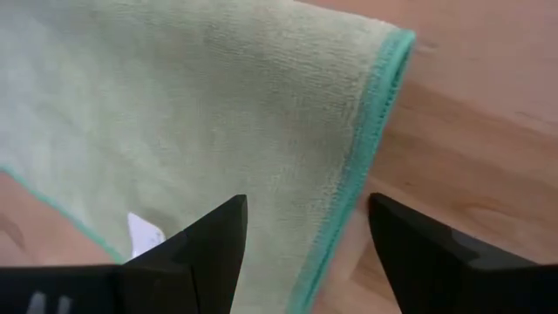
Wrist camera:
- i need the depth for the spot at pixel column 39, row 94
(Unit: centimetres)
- 19.3 centimetres
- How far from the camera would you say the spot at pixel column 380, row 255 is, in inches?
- 3.7 inches
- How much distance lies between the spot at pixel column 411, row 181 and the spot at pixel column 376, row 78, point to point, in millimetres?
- 39 millimetres
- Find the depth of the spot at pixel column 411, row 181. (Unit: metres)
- 0.102 metres
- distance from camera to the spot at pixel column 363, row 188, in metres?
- 0.110 metres
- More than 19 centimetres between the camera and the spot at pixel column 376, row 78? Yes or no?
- no
